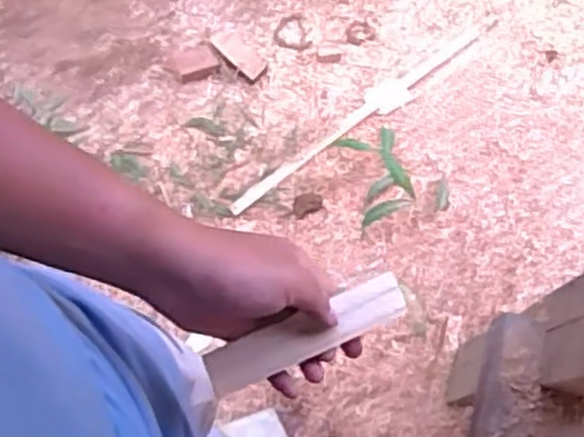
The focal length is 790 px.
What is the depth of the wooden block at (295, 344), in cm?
56.4
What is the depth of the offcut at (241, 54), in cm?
188.6
